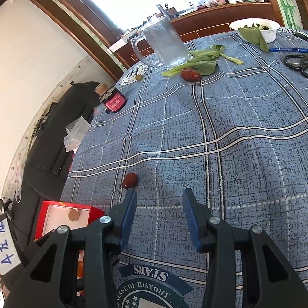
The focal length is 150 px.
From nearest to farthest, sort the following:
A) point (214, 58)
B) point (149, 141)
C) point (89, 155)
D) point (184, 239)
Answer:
1. point (184, 239)
2. point (149, 141)
3. point (214, 58)
4. point (89, 155)

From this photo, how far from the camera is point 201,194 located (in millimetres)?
152

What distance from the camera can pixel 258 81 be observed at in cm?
17.6

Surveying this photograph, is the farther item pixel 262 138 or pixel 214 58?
pixel 214 58

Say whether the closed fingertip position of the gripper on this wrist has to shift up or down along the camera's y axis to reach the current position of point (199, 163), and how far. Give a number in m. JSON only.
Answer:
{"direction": "up", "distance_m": 0.028}

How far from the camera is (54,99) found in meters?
1.065

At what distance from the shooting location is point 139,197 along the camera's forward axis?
0.201 m

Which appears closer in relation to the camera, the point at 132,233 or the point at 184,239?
the point at 184,239

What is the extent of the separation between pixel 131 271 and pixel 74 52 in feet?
5.844

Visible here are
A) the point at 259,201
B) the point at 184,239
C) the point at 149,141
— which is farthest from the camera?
the point at 149,141

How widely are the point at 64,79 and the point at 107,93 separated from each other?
121.6cm

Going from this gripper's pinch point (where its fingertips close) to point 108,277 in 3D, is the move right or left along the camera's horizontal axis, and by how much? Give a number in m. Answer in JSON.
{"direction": "left", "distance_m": 0.025}

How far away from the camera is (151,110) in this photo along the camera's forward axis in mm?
294

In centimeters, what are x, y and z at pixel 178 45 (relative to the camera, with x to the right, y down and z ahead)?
(5.8, -26.4, 28.1)

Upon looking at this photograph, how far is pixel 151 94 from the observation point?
1.082 feet

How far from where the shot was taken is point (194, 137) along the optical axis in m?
0.199

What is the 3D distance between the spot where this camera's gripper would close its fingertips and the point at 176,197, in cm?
4.5

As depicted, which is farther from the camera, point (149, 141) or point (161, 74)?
point (161, 74)

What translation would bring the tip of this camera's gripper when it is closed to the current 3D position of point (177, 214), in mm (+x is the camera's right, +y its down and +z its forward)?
(22, 31, 27)

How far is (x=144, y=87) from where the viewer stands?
1.242 feet

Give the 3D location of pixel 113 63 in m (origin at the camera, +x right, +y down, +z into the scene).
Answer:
(-0.413, -0.916, 1.237)

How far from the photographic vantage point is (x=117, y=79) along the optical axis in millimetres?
1325

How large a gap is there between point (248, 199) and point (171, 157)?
0.117m

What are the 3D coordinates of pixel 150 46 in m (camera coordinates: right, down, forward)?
(-0.035, -0.745, 0.815)

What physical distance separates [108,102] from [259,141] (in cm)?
35.7

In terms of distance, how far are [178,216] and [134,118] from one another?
0.232m

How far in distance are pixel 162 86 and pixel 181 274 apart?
1.172ft
